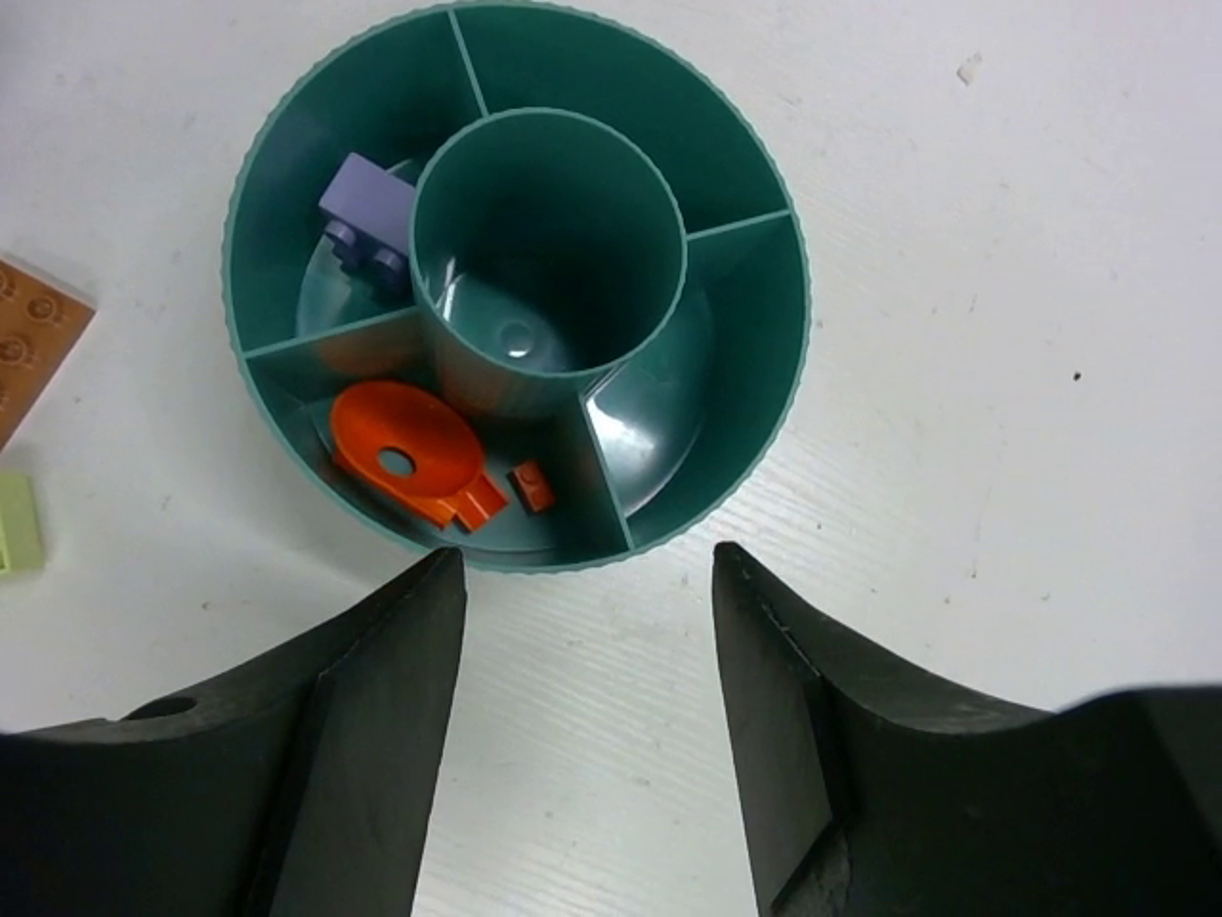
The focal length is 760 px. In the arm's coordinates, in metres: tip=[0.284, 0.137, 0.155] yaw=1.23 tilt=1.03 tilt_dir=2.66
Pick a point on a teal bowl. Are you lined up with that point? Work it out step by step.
Teal bowl: at (783, 363)
Spot straight below the gripper: (560, 564)
Offset right in the image ≈ 0.063 m
Offset up in the image ≈ 0.054 m
Image right, in the arm's axes = (cos(yaw), sin(yaw)) = (cos(1.23), sin(1.23)) = (0.334, 0.942)
Image up, in the arm's axes = (-sin(yaw), cos(yaw)) = (-0.942, 0.334)
Move = offset right × image right + offset up × image up = 0.063 × (0.334, 0.942) + 0.054 × (-0.942, 0.334) = (-0.030, 0.077) m
New position = tip + move = (0.284, 0.137) + (-0.030, 0.077) = (0.254, 0.214) m
Length of the move = √((-0.030)² + 0.077²) = 0.083 m
Lined up (within 0.02 m)? 0.083 ≥ 0.02, so no
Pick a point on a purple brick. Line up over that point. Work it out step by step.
Purple brick: at (367, 211)
Spot straight below the gripper: (560, 564)
Offset right in the image ≈ -0.051 m
Offset up in the image ≈ 0.102 m
Image right, in the arm's axes = (cos(yaw), sin(yaw)) = (cos(1.23), sin(1.23)) = (0.334, 0.942)
Image up, in the arm's axes = (-sin(yaw), cos(yaw)) = (-0.942, 0.334)
Move = offset right × image right + offset up × image up = -0.051 × (0.334, 0.942) + 0.102 × (-0.942, 0.334) = (-0.113, -0.014) m
New position = tip + move = (0.284, 0.137) + (-0.113, -0.014) = (0.171, 0.123) m
Length of the move = √((-0.113)² + (-0.014)²) = 0.114 m
Lined up before moving (within 0.02 m)? 0.114 ≥ 0.02, so no
